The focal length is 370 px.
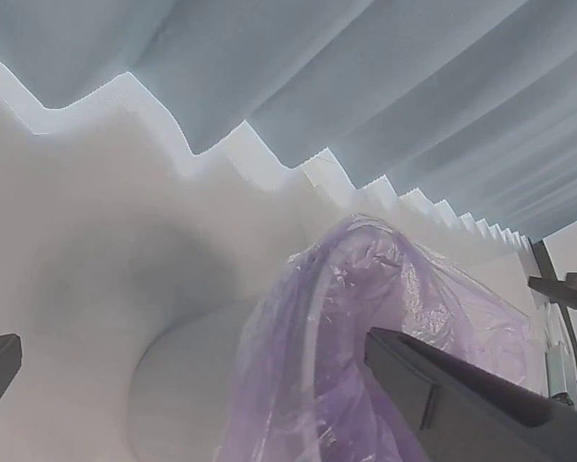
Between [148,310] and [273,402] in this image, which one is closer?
[273,402]

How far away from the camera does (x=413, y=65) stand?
0.443 meters

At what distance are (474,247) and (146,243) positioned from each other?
1148mm

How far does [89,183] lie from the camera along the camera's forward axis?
1.216 ft

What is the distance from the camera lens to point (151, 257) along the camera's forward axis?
0.403m

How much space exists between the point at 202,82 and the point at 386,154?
0.393 meters

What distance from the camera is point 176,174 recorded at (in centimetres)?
46.7

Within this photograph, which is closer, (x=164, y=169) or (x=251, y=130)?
(x=164, y=169)

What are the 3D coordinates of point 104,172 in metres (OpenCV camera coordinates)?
(-0.211, -0.064, 0.389)

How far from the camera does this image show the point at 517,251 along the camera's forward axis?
1797 mm

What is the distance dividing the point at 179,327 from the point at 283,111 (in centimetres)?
33.7

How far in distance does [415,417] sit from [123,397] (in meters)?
0.329

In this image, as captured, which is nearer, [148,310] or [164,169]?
[148,310]

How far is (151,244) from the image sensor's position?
40.9cm

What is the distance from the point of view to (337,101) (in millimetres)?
503

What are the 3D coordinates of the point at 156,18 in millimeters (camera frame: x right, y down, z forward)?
(-142, -241, 356)

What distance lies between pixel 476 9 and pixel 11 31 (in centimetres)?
52.4

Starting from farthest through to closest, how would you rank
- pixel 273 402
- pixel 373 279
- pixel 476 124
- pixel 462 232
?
pixel 462 232, pixel 476 124, pixel 373 279, pixel 273 402

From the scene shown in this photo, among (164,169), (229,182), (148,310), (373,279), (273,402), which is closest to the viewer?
(273,402)

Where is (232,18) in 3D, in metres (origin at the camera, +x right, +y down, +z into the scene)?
(-0.052, -0.227, 0.355)

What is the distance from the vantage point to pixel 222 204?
509mm

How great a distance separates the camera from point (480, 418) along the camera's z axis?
6.4cm

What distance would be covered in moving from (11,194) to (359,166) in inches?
23.34
